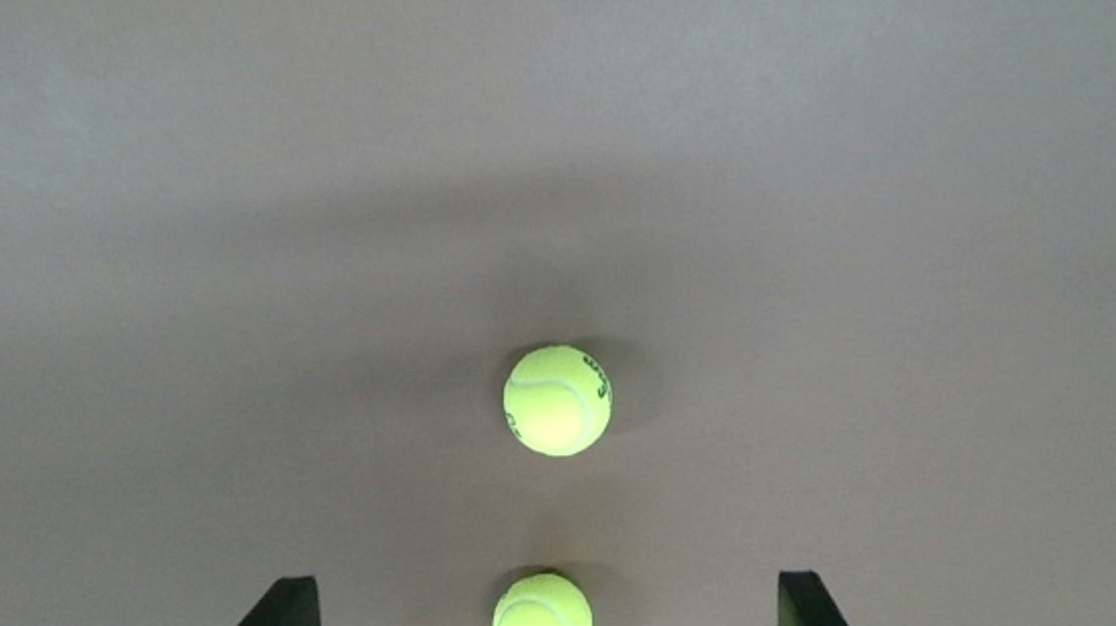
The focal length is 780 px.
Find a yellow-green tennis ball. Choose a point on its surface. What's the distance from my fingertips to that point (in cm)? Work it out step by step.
Where the fingertips would meet: pixel (550, 586), depth ~ 16.4 cm
Yellow-green tennis ball: pixel (559, 396), depth ~ 46.1 cm
Ahead = object depth - fingertip depth = 46.1 - 16.4 = 29.7 cm
Right of the fingertips ~ -1.4 cm
Down from the fingertips ~ -0.5 cm
Total distance = sqrt(ahead**2 + right**2 + down**2) = sqrt(29.7**2 + (-1.4)**2 + (-0.5)**2) = 29.7 cm
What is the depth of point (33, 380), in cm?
53.1
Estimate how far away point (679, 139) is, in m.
0.478
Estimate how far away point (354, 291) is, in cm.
50.9
